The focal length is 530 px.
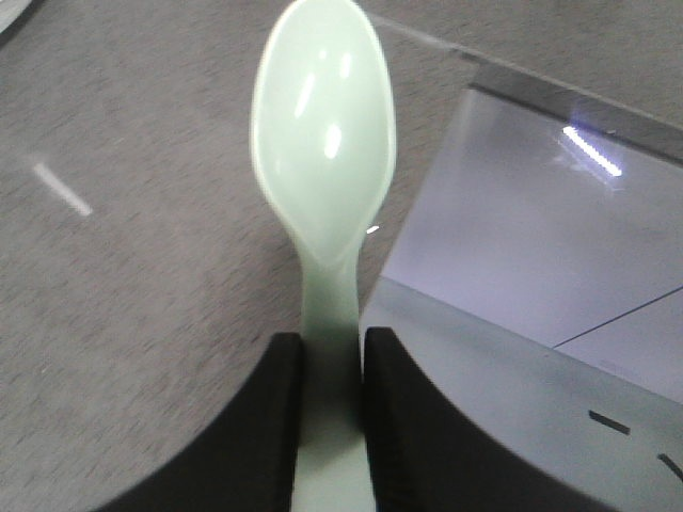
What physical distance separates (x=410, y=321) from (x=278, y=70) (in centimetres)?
111.6

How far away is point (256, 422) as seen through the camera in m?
0.080

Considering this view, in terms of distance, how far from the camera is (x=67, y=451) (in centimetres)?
37.1

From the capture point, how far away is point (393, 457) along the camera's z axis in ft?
0.264

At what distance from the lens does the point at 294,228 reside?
0.419 feet

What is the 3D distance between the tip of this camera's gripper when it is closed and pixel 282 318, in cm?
30.6

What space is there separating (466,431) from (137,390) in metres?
0.363

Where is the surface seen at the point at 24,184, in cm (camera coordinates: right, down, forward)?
(-26.7, -4.3, 46.7)

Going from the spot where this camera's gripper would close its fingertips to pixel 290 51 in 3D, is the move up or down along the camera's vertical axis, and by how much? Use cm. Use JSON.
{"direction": "up", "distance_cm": 7.8}

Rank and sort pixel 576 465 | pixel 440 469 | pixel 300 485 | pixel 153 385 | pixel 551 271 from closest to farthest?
pixel 440 469 < pixel 300 485 < pixel 153 385 < pixel 551 271 < pixel 576 465

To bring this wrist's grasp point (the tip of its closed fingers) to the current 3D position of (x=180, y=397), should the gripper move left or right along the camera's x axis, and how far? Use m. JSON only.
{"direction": "left", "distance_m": 0.110}

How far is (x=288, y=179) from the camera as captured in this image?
135mm

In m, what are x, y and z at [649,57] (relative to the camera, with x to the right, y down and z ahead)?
(0.338, -0.187, 0.565)

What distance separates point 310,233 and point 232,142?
389 millimetres

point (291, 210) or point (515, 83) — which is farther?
point (515, 83)

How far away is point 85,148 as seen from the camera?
1.595 feet

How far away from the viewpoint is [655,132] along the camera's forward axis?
0.529 metres

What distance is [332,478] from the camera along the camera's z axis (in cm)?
10.8

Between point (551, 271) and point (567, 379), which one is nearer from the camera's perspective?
point (551, 271)

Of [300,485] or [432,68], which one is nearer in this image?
[300,485]

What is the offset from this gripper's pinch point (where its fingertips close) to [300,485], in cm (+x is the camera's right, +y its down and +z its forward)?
(-0.7, 2.7, 0.0)

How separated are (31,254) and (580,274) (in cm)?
71.1

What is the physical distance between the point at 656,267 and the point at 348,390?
2.401ft

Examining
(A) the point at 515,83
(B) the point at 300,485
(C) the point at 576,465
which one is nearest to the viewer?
(B) the point at 300,485

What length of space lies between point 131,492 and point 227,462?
0.012m

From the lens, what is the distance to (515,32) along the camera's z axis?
574mm

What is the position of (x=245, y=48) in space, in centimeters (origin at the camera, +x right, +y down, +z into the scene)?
(-8.7, -19.2, 55.1)
